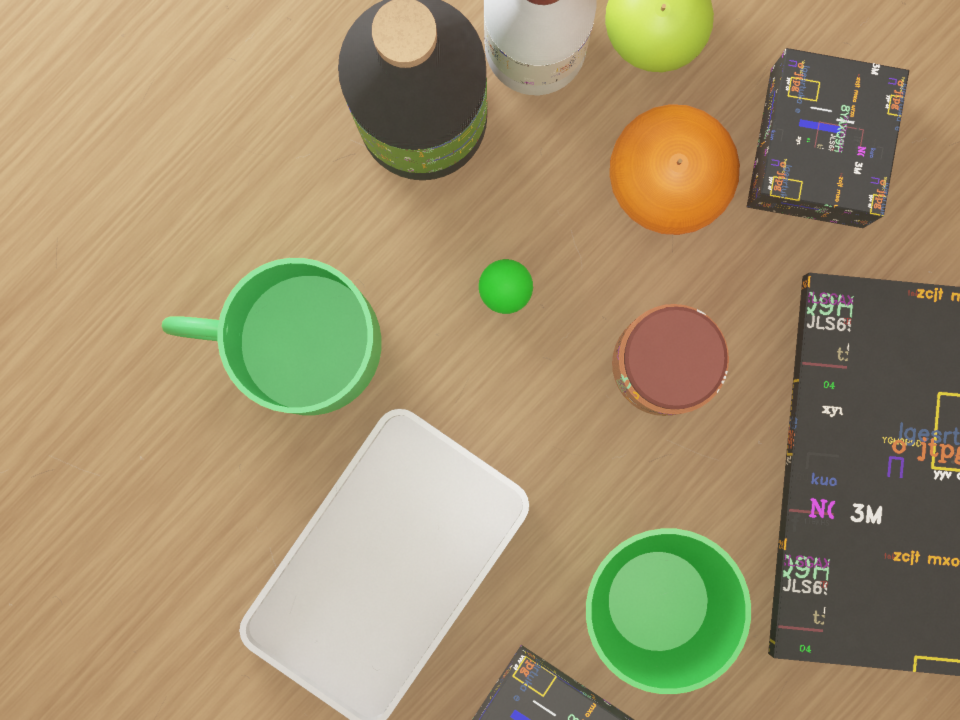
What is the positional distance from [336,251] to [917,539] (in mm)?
375

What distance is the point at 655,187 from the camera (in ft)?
4.561

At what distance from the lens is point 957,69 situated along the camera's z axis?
1456 mm

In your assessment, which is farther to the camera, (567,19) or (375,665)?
(375,665)

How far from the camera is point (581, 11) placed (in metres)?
1.300

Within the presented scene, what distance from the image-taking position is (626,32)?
1409 millimetres

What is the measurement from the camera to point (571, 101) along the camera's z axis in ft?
4.781

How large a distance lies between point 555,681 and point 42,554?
1.026 feet

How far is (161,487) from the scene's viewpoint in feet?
4.759

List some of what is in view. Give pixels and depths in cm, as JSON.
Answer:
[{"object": "ball", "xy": [505, 286], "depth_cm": 142.2}, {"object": "mug", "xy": [293, 337], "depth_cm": 144.9}]

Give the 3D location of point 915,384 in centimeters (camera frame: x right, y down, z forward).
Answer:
(24.9, 1.4, 142.0)

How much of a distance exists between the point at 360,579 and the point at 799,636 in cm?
25.5

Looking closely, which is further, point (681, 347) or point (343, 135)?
point (343, 135)

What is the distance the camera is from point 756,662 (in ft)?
4.741

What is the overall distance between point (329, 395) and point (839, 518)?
0.303m

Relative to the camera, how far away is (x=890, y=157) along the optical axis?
1.375 m

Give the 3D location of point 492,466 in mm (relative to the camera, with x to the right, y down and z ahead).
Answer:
(7, 62, 1450)
